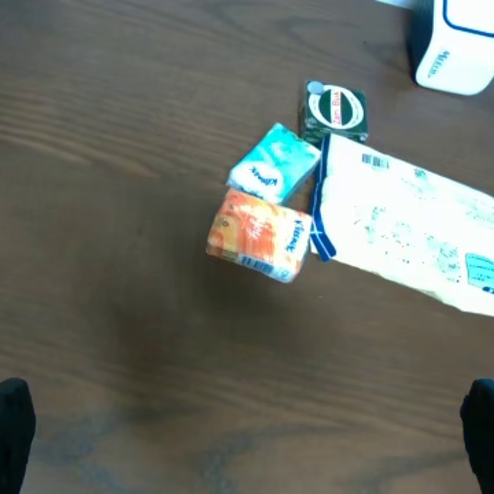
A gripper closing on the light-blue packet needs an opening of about 2.0 inches.
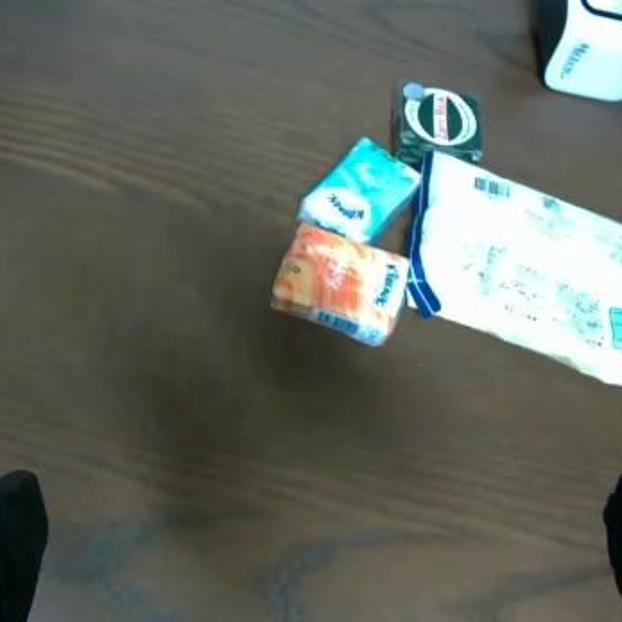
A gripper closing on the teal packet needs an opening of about 1.9 inches.
